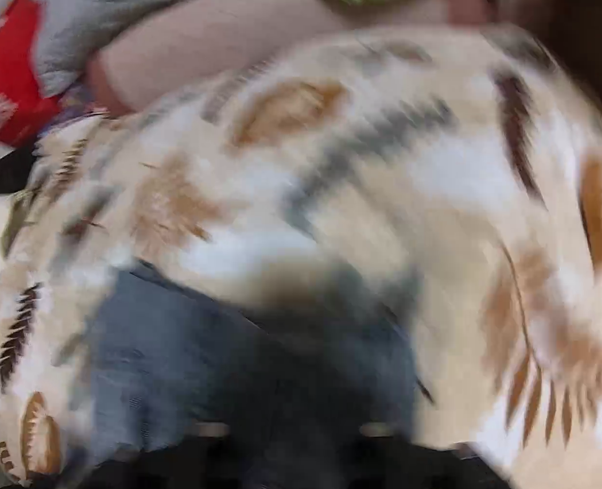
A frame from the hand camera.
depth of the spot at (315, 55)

Around 39.3 cm.

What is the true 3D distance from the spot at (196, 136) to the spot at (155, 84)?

Around 26.1 cm.

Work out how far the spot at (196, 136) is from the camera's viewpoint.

Around 34.7 cm.

